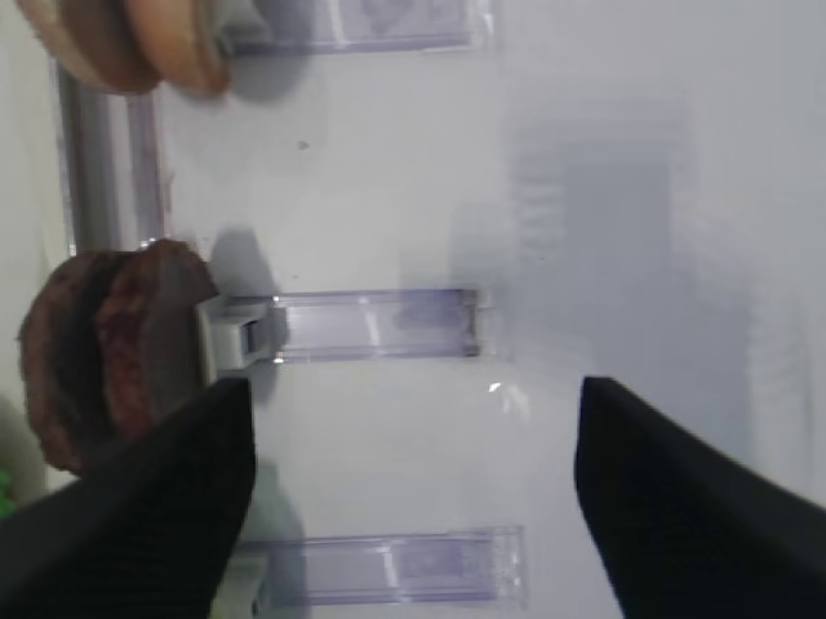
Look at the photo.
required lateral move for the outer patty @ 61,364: left
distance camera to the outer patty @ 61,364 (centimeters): 22.6
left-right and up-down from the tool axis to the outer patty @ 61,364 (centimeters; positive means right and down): [-12.5, 4.0]
